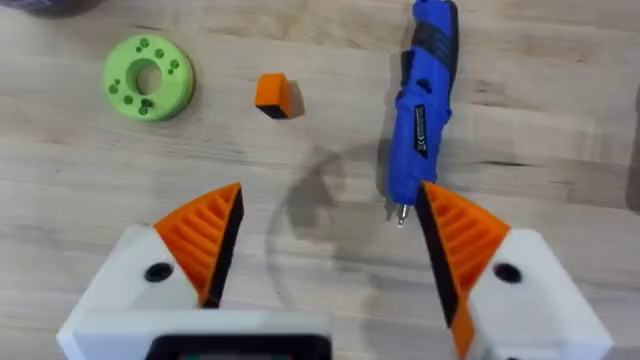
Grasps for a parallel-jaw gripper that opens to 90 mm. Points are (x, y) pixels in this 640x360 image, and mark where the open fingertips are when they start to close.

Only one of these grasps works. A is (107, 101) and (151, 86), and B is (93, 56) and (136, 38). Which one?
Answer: A

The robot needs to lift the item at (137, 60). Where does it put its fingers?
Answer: [[153, 80], [174, 35]]

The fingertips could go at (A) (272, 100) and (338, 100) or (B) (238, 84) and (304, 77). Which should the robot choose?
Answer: B

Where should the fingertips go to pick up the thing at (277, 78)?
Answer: [[248, 93], [294, 93]]

